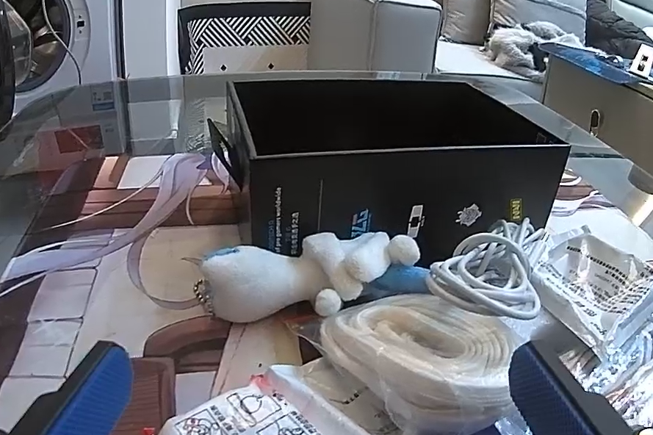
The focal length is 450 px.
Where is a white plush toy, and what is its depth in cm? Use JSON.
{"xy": [249, 283], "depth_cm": 18.1}
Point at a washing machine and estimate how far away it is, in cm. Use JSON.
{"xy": [8, 51], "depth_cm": 74.5}
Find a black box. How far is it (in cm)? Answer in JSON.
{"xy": [347, 157], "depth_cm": 18.7}
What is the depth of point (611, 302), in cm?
17.1
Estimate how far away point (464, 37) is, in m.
1.51
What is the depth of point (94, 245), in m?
0.24
